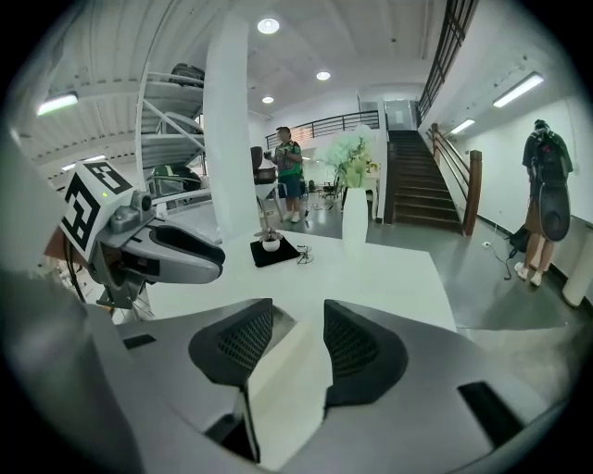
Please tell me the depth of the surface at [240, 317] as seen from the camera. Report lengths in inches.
2.5 inches
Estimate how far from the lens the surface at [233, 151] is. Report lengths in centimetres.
80.6 centimetres
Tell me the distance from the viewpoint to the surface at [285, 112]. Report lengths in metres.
5.404 metres
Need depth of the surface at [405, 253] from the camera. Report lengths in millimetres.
400 millimetres
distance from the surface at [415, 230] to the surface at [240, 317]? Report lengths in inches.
95.1 inches
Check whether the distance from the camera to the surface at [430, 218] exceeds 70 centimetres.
yes
